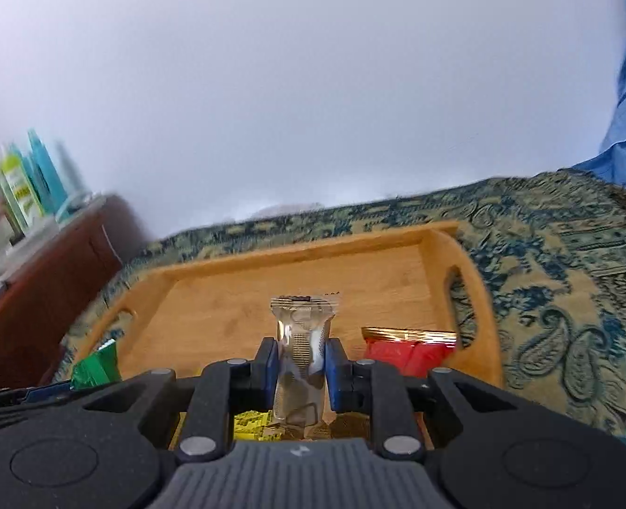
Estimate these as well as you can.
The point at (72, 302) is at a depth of 48.8 centimetres.
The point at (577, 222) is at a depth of 32.2 centimetres.
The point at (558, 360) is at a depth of 19.5 centimetres.
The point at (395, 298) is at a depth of 29.4 centimetres.
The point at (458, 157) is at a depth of 51.4 centimetres.
